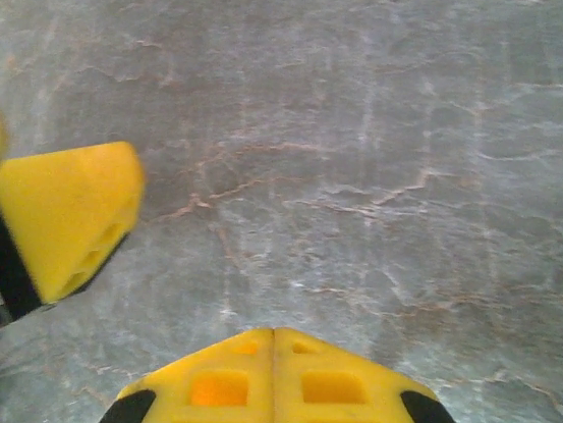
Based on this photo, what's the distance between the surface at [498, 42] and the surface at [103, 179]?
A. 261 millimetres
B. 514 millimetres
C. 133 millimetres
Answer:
C.
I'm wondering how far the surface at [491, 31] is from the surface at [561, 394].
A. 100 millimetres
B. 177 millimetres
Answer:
A.
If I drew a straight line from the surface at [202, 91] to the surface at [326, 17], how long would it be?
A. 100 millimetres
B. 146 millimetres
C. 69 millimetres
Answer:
C.
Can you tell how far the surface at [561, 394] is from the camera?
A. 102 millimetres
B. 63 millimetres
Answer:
A.
